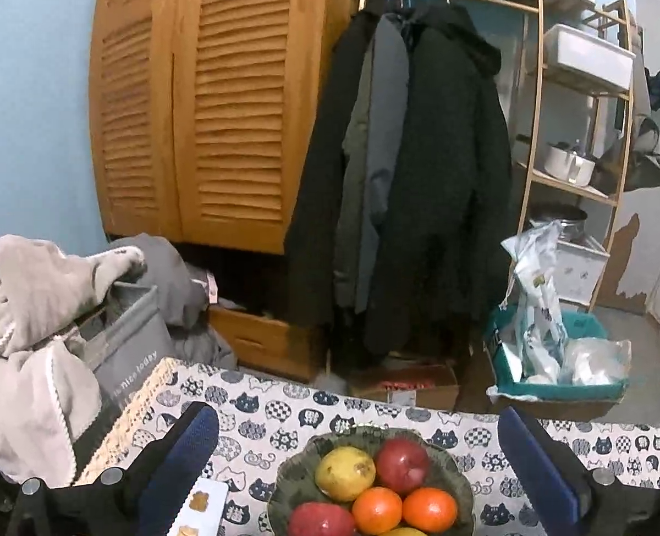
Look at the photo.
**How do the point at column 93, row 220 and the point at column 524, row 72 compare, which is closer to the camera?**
The point at column 524, row 72

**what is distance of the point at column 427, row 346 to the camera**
94.7 cm

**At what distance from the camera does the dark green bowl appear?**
33.3 cm

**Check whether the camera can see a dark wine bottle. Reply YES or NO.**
NO

